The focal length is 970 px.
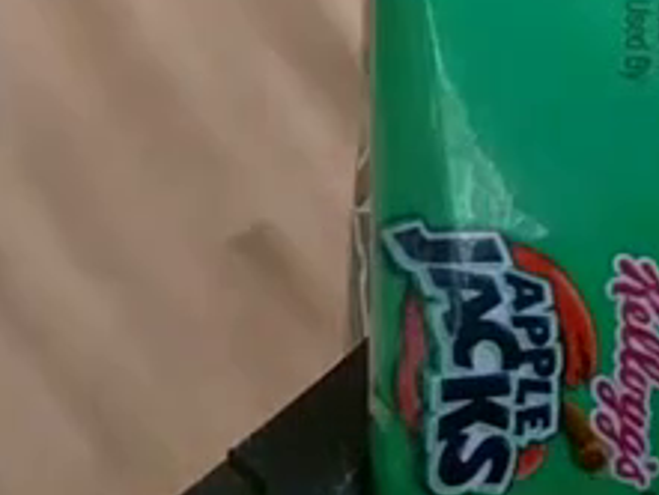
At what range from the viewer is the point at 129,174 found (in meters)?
0.398

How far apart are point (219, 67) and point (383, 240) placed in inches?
13.65

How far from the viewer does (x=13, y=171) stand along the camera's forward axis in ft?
1.299

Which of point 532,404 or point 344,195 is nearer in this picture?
point 532,404

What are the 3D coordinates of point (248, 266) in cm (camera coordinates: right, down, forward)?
(-3.1, 0.8, 39.4)

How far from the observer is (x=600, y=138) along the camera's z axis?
0.229ft

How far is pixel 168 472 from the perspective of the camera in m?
0.379

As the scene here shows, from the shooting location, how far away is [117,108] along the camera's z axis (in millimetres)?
403

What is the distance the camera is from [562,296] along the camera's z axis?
0.069 metres

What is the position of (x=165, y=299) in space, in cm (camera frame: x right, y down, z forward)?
(-6.3, 2.0, 39.0)

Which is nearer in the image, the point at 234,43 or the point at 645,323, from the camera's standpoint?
the point at 645,323

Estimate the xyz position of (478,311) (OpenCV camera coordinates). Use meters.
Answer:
(0.011, 0.005, 0.070)

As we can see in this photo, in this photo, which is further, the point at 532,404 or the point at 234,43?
the point at 234,43

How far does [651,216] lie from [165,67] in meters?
0.357

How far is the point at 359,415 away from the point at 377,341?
0.50 inches

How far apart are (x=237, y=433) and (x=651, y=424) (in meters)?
0.326

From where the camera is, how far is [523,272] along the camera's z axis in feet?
0.229

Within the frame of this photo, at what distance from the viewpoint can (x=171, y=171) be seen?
1.311ft

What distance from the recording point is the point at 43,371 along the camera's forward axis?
0.384m
